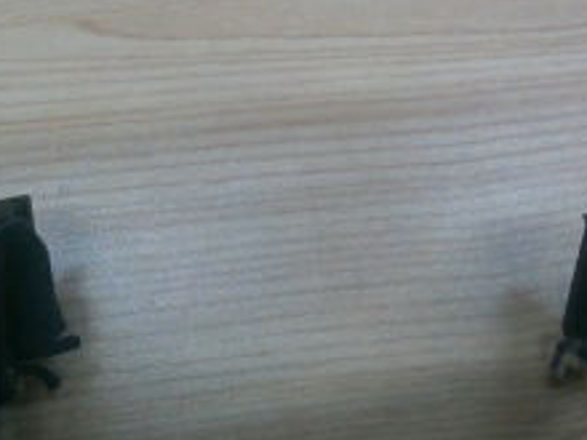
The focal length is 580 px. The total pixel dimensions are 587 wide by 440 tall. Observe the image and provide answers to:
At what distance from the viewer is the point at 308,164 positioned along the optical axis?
0.118 m

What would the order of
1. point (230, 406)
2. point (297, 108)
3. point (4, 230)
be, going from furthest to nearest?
point (297, 108)
point (230, 406)
point (4, 230)

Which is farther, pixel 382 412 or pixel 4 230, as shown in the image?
pixel 382 412

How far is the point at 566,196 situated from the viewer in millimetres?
120

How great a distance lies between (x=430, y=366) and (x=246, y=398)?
3.3 cm

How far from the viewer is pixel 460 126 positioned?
0.124 meters

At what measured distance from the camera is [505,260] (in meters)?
0.114

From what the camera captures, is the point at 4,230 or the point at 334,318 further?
the point at 334,318

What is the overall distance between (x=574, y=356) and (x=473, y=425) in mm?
22

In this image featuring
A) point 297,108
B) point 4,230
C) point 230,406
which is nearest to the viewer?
point 4,230

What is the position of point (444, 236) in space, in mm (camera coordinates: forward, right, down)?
(115, 29, 3)

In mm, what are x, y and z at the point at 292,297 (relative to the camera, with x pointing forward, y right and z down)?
(108, 0, 14)

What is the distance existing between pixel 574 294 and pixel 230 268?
0.057 metres

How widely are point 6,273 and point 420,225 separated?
2.94 inches

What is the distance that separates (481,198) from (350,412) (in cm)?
4.9

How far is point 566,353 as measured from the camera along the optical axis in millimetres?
106

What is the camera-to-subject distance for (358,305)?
0.356 ft

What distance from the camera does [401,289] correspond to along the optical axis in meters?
0.110

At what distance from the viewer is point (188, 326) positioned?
104 millimetres

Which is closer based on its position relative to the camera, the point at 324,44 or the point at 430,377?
the point at 430,377

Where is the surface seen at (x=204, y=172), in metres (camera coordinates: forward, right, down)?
(0.116, -0.018, -0.010)

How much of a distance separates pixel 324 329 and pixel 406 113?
0.050 m

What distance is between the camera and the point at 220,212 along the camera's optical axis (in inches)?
4.45
